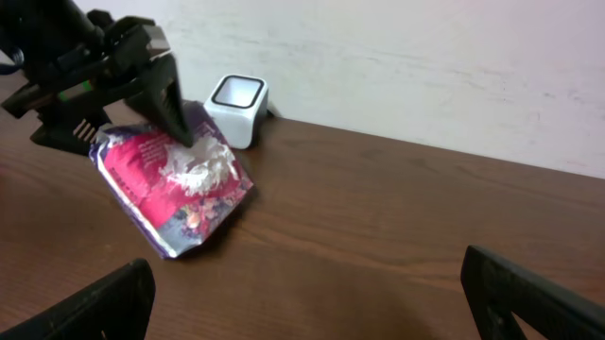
fingertip proximity the bag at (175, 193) or the scanner	the bag
